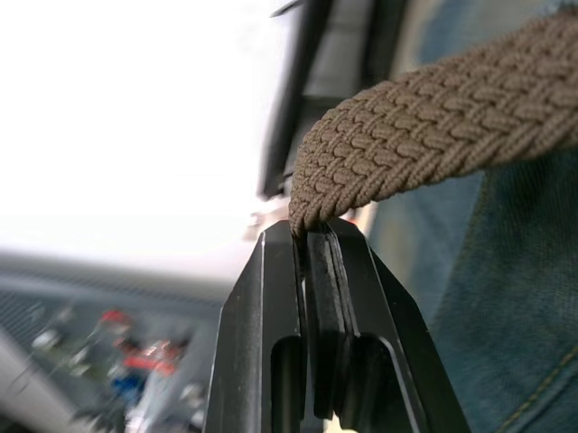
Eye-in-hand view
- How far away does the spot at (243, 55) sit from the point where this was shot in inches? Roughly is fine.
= 26
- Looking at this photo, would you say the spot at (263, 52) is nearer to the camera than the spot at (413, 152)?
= nope
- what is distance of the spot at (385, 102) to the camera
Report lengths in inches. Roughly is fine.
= 3
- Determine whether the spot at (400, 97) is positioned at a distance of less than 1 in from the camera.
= nope
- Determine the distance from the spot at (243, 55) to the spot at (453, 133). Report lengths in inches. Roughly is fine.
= 27
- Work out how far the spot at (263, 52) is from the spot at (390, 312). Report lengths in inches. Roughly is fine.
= 27
